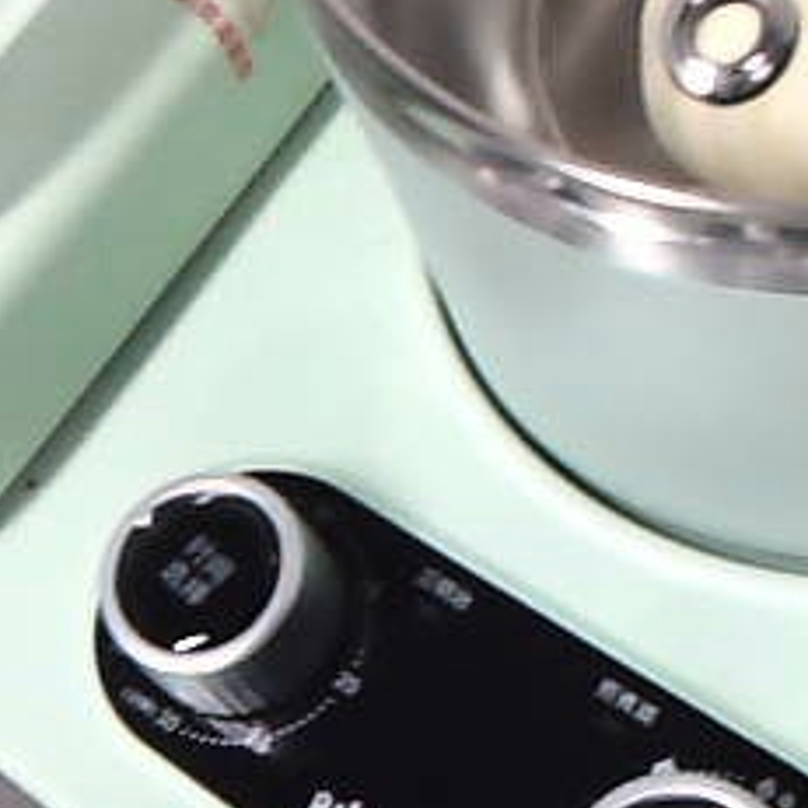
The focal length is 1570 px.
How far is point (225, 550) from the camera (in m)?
0.233
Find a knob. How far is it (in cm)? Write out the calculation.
Pixel: (225, 592)
Endpoints: (138, 508), (313, 684)
Size in the image = √((313 − 138)² + (684 − 508)²) = 248 px
Real size ≈ 3.8 cm
Depth = focal length × real size ÷ size in the image = 1570 × 3.8 ÷ 248 = 24.1 cm
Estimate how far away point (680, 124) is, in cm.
19.5
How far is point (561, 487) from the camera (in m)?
0.247
